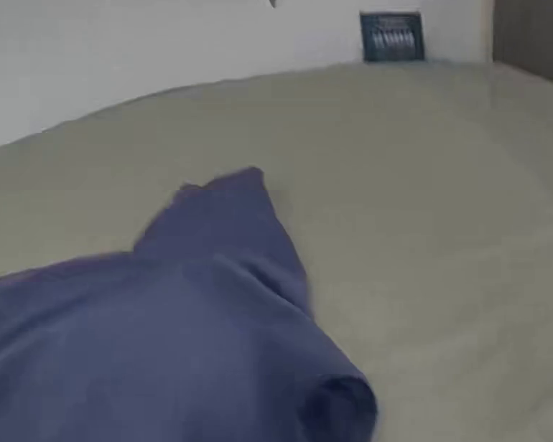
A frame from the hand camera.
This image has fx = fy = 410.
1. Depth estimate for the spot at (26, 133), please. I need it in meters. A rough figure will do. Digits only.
1.02
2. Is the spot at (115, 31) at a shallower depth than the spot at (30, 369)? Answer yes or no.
no
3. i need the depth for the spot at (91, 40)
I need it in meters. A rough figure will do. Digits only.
0.93
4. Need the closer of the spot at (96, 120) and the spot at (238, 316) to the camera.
spot at (238, 316)
